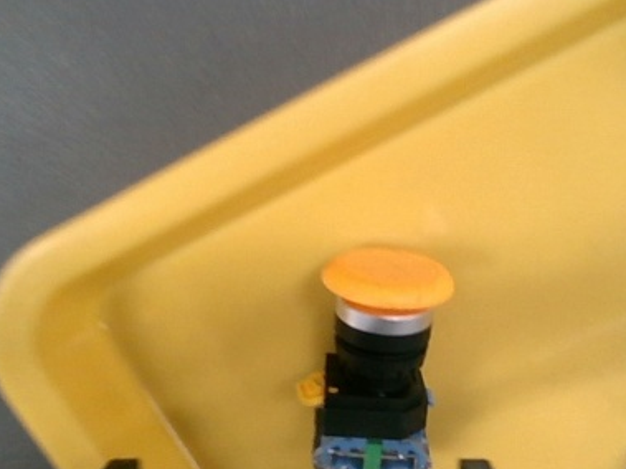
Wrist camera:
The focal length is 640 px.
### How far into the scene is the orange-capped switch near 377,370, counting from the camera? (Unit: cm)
18.2 cm

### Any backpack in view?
no

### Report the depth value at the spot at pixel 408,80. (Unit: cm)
16.6 cm

